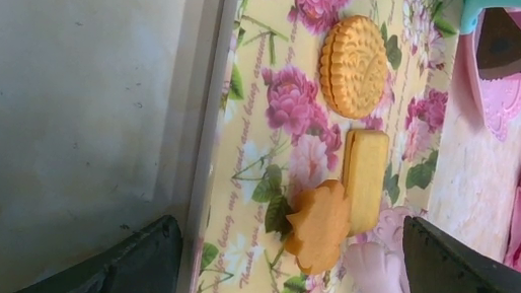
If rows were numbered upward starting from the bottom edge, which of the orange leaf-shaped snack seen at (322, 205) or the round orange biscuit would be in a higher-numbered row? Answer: the round orange biscuit
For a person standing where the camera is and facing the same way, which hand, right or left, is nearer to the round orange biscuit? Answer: right
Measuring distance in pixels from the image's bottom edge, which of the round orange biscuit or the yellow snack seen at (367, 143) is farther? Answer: the round orange biscuit
